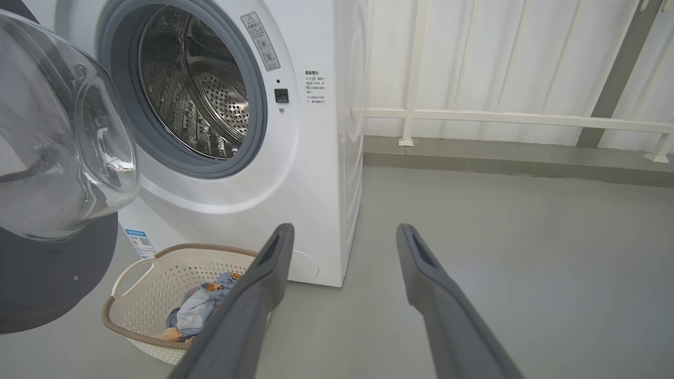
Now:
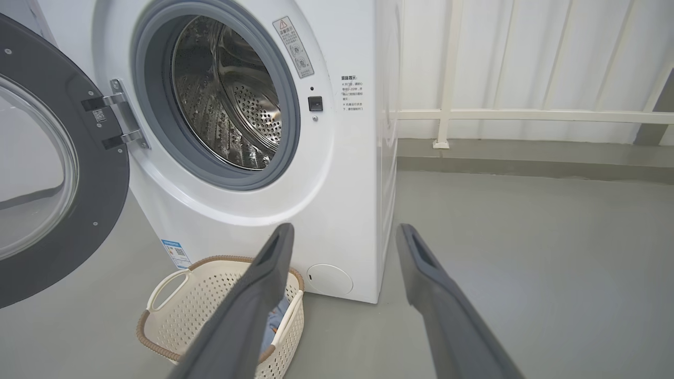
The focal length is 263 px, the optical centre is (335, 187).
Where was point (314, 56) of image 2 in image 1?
[280, 51]
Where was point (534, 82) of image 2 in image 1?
[490, 86]
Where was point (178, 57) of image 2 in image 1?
[145, 45]
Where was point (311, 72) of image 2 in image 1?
[278, 66]
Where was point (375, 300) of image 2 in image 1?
[339, 284]
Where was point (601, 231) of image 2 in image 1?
[543, 222]
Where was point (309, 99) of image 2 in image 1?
[276, 91]
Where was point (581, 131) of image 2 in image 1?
[531, 133]
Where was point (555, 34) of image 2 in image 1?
[509, 43]
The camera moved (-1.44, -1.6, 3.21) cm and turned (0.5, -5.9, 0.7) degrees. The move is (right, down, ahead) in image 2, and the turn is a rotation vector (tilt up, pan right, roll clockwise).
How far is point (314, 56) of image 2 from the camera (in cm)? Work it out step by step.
Same point in image 1: (280, 51)
Lens distortion: small
With the camera's turn undone = (280, 51) rotated by (-0.5, 5.9, -0.7) degrees = (306, 57)
Disparity in x = 306 − 314 = -8 px, too small to triangulate
Depth by eye ≈ 35.4 cm
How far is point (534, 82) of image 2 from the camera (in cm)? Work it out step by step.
Same point in image 1: (490, 86)
Lens distortion: small
With the camera's turn undone = (490, 86) rotated by (-0.5, 5.9, -0.7) degrees = (527, 79)
Disparity in x = 527 − 534 = -7 px, too small to triangulate
Depth by eye ≈ 98.0 cm
